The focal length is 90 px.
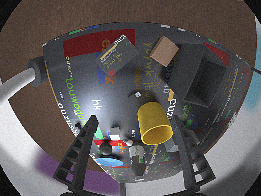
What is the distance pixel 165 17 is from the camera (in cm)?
74.1

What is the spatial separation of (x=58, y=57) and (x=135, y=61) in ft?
0.639

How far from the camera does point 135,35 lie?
0.523 feet

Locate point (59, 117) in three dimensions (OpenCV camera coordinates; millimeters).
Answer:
(-1439, 397, 1454)

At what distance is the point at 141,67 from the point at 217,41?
1.766 metres

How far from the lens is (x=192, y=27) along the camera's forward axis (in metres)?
0.768

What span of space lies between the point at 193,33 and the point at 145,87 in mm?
191

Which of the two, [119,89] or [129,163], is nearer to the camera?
[119,89]

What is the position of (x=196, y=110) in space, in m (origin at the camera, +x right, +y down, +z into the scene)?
(0.240, 0.047, 0.274)

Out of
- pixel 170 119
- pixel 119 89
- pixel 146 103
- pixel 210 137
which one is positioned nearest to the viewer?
pixel 119 89

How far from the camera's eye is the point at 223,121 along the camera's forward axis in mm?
350

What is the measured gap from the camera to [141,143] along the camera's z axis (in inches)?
13.67

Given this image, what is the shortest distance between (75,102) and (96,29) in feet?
0.654

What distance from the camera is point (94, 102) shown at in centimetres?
23.7

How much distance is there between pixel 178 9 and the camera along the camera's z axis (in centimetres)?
65.6

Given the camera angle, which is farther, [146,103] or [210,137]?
[210,137]

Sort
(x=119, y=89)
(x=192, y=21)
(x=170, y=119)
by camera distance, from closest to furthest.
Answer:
(x=119, y=89) → (x=170, y=119) → (x=192, y=21)

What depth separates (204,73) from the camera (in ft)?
0.620

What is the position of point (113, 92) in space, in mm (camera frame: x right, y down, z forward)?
(-41, -14, 224)

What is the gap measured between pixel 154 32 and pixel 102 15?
1.051 metres

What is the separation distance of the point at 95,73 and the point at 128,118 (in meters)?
0.157

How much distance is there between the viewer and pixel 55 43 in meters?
0.146

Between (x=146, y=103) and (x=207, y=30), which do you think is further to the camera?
(x=207, y=30)
